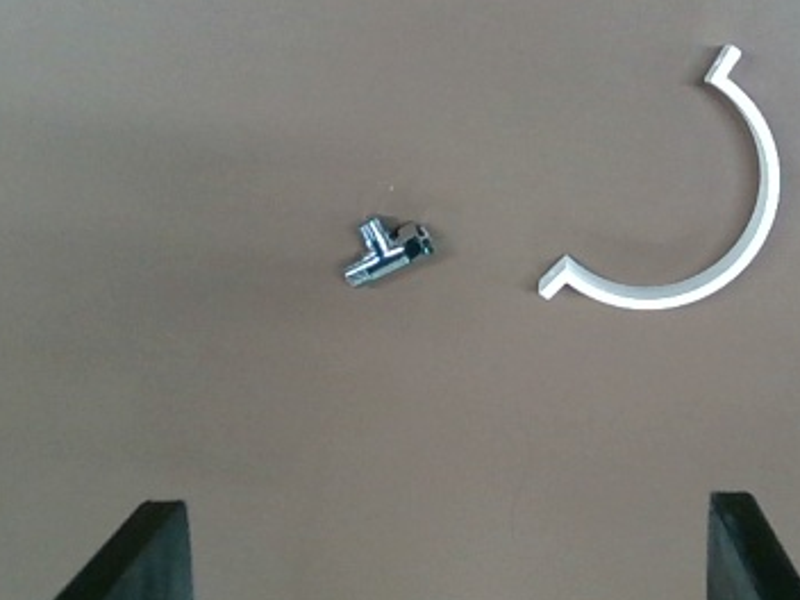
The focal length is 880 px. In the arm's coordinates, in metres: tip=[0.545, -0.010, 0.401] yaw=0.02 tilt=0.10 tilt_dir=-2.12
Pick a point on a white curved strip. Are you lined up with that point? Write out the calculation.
White curved strip: at (571, 276)
Going straight down, the gripper lands at: (528, 171)
Gap right in the image: about 0.027 m
Gap up in the image: about -0.065 m
Image right, in the arm's axes = (cos(yaw), sin(yaw)) = (cos(0.02), sin(0.02)) = (1.000, 0.020)
Image up, in the arm's axes = (-sin(yaw), cos(yaw)) = (-0.020, 1.000)
Move = gap right * image right + gap up * image up = 0.027 * (1.000, 0.020) + (-0.065) * (-0.020, 1.000) = (0.028, -0.064) m
New position = tip + move = (0.545, -0.010) + (0.028, -0.064) = (0.573, -0.074) m
Distance to move = sqrt(0.028^2 + (-0.064)^2) = 0.070 m
Lined up (within 0.02 m)? 0.070 >= 0.02, so no
